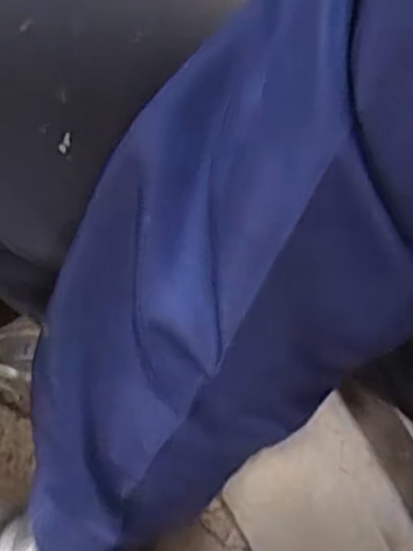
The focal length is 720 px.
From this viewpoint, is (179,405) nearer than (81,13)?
No

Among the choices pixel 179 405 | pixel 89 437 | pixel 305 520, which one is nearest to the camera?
pixel 179 405

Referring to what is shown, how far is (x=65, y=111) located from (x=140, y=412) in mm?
129

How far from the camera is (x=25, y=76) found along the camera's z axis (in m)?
0.263

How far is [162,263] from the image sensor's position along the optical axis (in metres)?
0.276

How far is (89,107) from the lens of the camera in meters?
0.270

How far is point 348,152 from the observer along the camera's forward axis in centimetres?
19.2

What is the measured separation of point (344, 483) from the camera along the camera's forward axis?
695mm

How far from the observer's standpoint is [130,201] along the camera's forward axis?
275 mm

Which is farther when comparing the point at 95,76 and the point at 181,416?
the point at 181,416

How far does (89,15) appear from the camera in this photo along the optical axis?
266 millimetres

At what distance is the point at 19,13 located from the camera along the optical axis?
0.258 metres

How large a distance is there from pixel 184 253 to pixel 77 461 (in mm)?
124

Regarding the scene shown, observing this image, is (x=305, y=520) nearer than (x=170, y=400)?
No

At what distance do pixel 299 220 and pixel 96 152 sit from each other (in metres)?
0.105

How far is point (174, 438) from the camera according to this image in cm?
30.3

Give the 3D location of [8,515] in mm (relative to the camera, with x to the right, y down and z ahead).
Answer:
(-116, 139, 425)

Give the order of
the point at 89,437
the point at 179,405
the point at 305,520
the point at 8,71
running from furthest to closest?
the point at 305,520, the point at 89,437, the point at 179,405, the point at 8,71

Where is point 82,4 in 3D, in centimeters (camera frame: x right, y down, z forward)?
(-4.8, -10.4, 26.6)

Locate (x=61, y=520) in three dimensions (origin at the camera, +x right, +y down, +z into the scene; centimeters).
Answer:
(-7.1, 11.9, 35.9)

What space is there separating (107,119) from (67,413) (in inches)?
5.38

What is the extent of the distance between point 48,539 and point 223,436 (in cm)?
13.0

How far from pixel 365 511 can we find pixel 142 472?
1.372 feet
